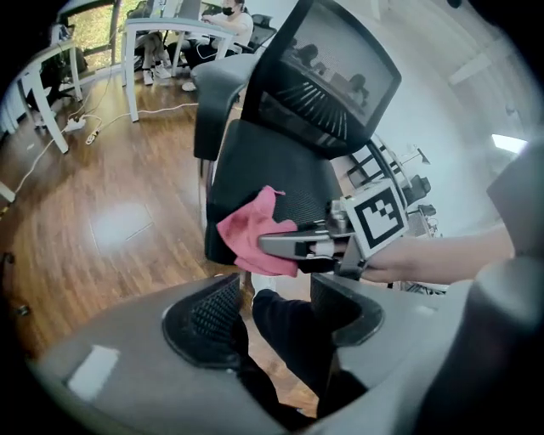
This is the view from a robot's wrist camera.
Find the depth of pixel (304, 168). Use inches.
16.2 inches
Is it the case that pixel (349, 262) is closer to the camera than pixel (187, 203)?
Yep
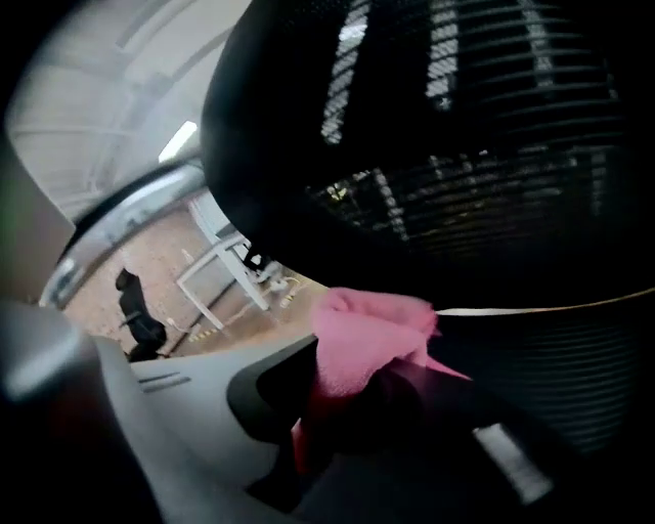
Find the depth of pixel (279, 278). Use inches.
73.6 inches
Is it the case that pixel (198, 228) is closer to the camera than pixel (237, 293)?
Nope
